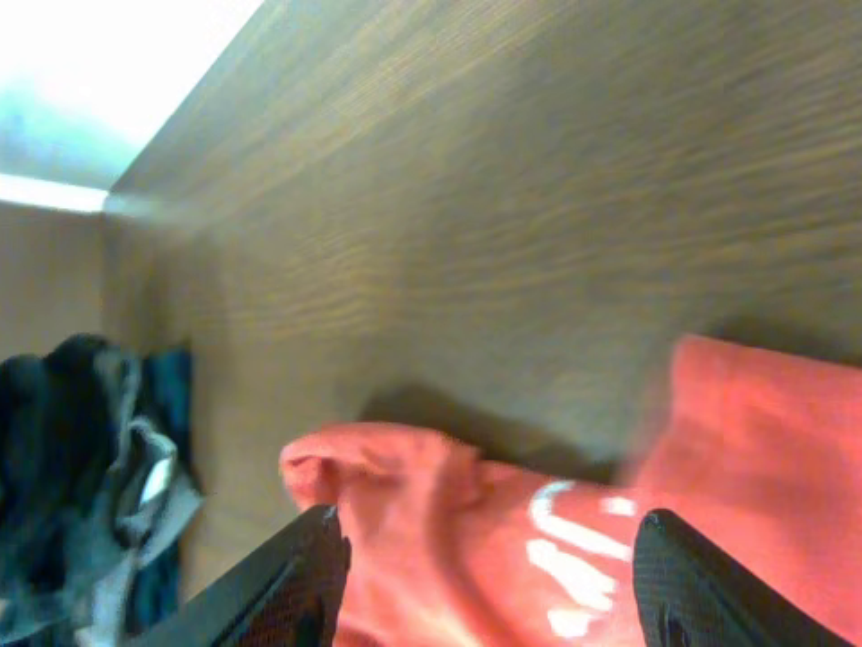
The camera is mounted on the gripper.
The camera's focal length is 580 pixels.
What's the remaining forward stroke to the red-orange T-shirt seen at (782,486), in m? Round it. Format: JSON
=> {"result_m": 0.03}
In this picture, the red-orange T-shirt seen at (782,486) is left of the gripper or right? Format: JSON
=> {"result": "right"}
